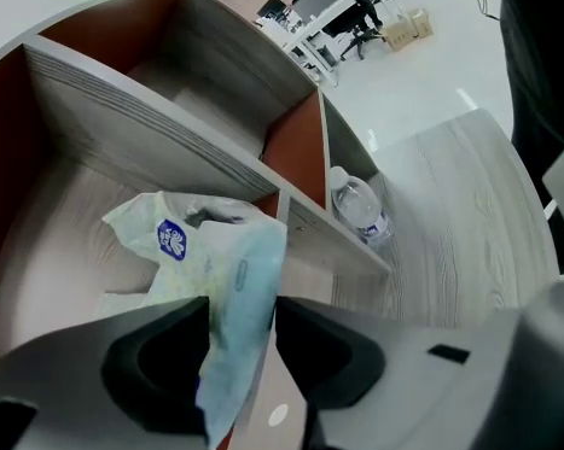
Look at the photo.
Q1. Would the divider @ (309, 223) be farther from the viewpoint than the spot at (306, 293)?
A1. no

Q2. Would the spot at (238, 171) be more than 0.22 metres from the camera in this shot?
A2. no

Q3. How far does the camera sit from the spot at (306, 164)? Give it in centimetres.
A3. 22.6 centimetres

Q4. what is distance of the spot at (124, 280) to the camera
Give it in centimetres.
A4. 14.1 centimetres

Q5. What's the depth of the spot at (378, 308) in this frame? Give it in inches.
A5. 13.3 inches

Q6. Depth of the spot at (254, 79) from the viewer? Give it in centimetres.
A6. 26.2 centimetres

